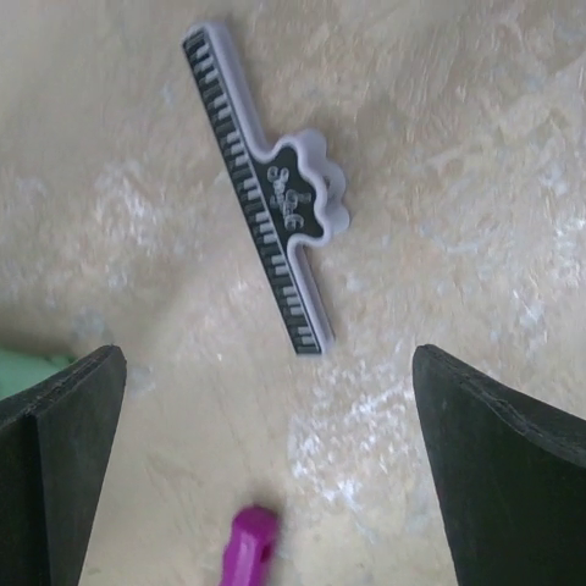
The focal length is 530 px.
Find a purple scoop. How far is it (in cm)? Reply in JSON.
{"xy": [254, 525], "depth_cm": 28.4}
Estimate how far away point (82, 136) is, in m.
0.251
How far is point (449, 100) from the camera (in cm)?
20.1
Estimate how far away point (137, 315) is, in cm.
27.9
